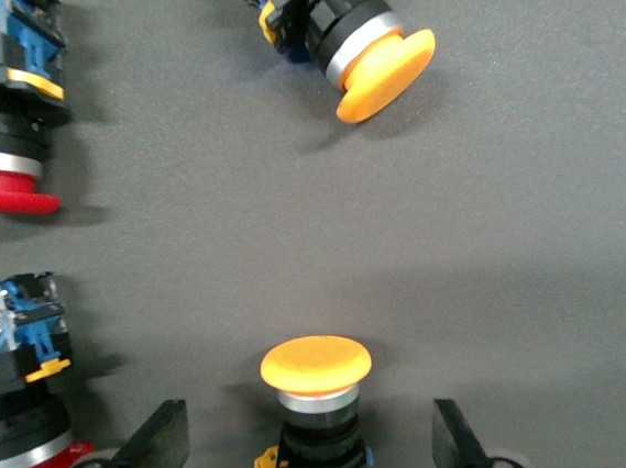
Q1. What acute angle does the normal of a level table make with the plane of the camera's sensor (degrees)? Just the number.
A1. 87

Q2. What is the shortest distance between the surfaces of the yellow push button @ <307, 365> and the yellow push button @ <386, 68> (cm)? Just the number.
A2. 7.7

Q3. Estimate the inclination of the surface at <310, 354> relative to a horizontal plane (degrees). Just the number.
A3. 79

